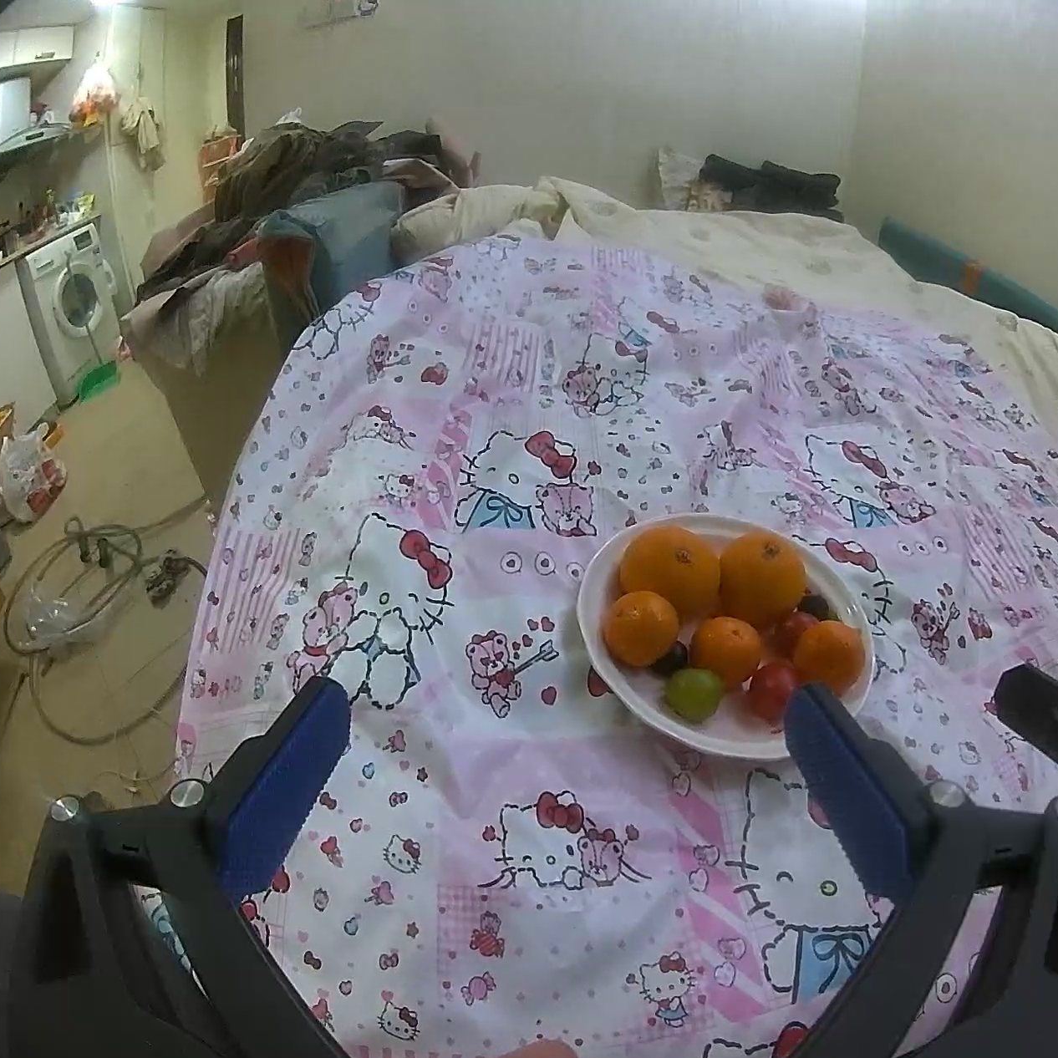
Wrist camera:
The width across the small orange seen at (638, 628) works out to 43 mm.
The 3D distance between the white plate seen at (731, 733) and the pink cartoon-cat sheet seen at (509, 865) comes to 140 mm.
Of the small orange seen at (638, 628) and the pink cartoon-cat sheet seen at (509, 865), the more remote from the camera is the small orange.
